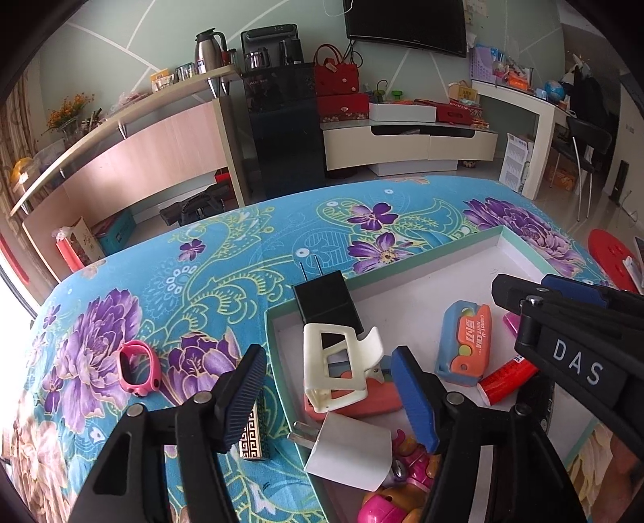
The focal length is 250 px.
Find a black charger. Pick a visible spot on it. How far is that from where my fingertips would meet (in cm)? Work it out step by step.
Where the fingertips would meet: pixel (326, 348), depth ≈ 13.1 cm
Black charger: pixel (328, 304), depth ≈ 17.7 cm
Ahead = object depth - fingertip depth = 17.7 - 13.1 = 4.6 cm
Right of the fingertips ≈ 0.2 cm
Down from the fingertips ≈ -2.0 cm
Total distance = sqrt(ahead^2 + right^2 + down^2) = sqrt(4.6^2 + 0.2^2 + (-2.0)^2) = 5.0 cm
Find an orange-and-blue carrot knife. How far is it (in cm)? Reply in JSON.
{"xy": [463, 346], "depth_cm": 16.0}
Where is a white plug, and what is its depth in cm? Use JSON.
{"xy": [350, 449], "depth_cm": 10.7}
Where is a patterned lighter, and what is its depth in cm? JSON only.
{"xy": [252, 435], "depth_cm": 13.7}
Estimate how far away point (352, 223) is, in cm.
30.7
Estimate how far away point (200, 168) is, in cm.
113.4
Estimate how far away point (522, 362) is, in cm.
12.7
